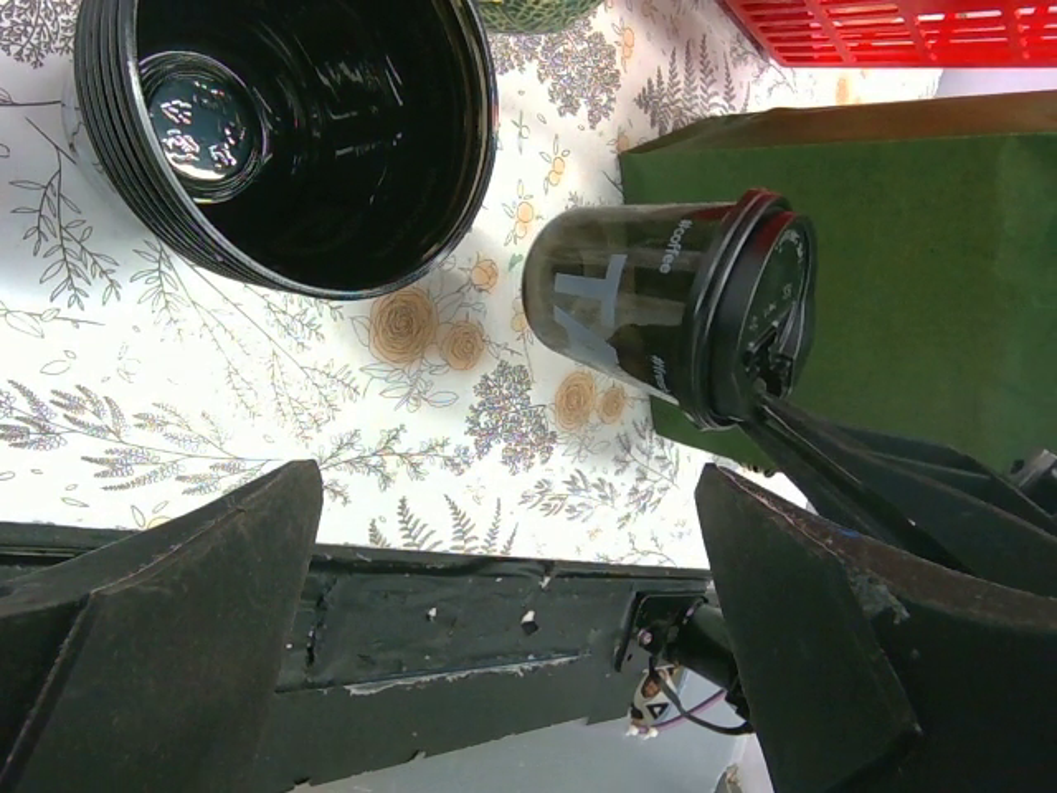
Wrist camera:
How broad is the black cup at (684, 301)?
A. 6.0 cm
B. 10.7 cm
B.

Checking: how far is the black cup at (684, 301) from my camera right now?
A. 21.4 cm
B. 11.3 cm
A.

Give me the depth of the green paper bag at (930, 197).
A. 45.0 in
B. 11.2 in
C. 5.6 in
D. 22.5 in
B.

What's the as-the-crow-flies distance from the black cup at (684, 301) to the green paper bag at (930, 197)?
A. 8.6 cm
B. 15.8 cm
B.

